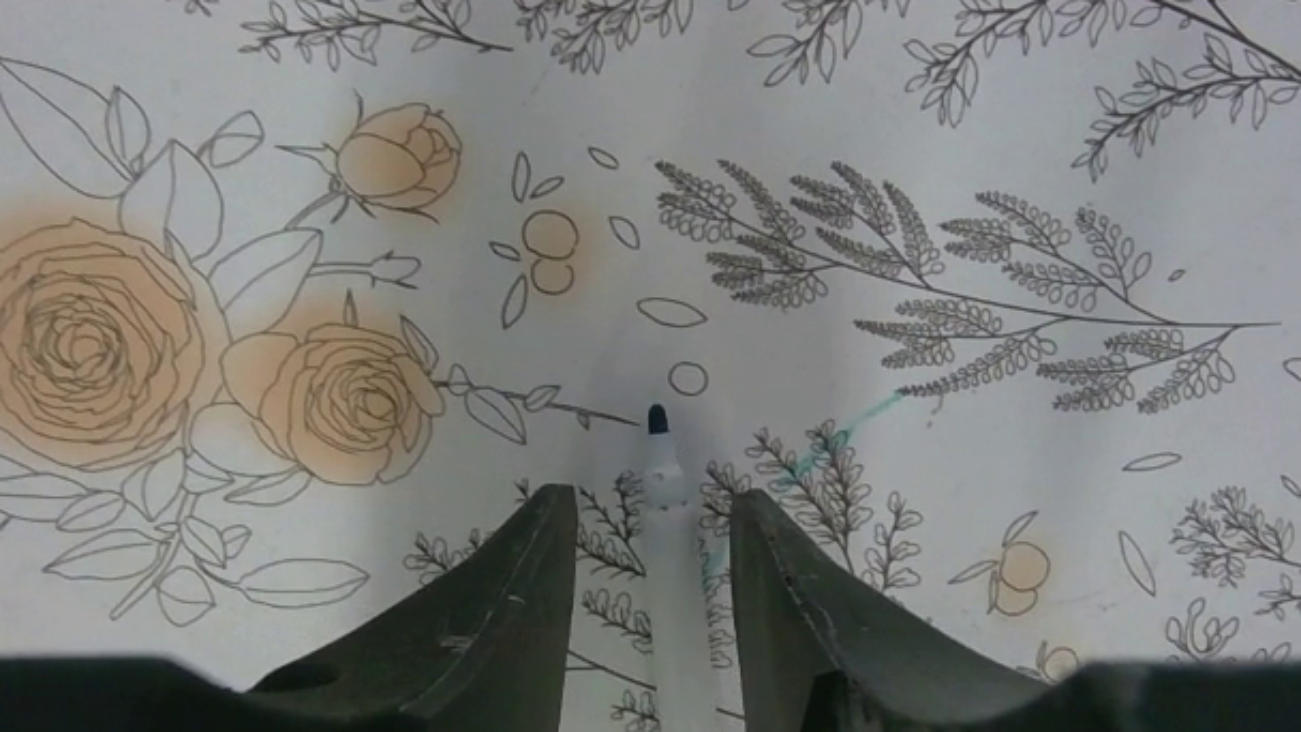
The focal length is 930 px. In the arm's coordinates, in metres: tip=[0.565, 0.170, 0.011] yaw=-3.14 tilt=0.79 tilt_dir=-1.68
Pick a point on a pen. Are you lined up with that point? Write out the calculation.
Pen: pixel (670, 531)
Where the gripper would land if it went straight down: (650, 507)
Error right in the image ≈ 0.003 m
Error up in the image ≈ -0.004 m
Image right, in the arm's axes = (cos(yaw), sin(yaw)) = (cos(-3.14), sin(-3.14)) = (-1.000, -0.002)
Image up, in the arm's axes = (-sin(yaw), cos(yaw)) = (0.002, -1.000)
Move = error right × image right + error up × image up = 0.003 × (-1.000, -0.002) + (-0.004) × (0.002, -1.000) = (-0.003, 0.004) m
New position = tip + move = (0.565, 0.170) + (-0.003, 0.004) = (0.562, 0.174) m
Length of the move = √((-0.003)² + 0.004²) = 0.005 m
Lined up (within 0.02 m)? 0.005 < 0.02, so yes
